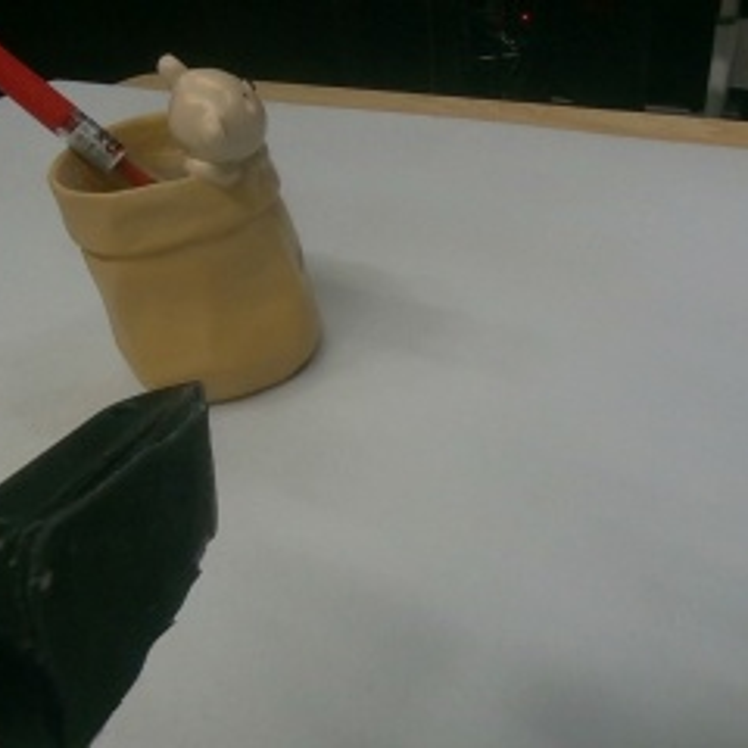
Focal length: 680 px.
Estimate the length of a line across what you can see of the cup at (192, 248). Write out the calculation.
True size ≈ 10.9 cm
Edges: (135, 119), (255, 390)
Size in pixels = sqrt((255 - 135)^2 + (390 - 119)^2) = 296 px
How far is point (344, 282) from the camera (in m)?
0.294
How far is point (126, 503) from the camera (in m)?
0.065
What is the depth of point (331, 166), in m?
0.397
